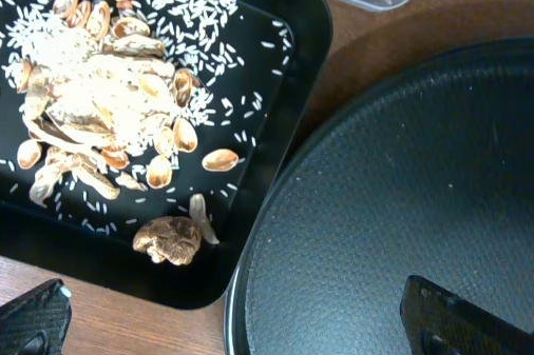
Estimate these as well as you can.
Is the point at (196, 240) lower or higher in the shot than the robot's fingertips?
Higher.

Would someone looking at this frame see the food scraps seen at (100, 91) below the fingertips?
No.

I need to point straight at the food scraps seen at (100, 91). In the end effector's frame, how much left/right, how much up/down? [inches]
3.0 in left, 1.2 in up.

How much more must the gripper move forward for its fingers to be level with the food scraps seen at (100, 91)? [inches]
4.8 in.

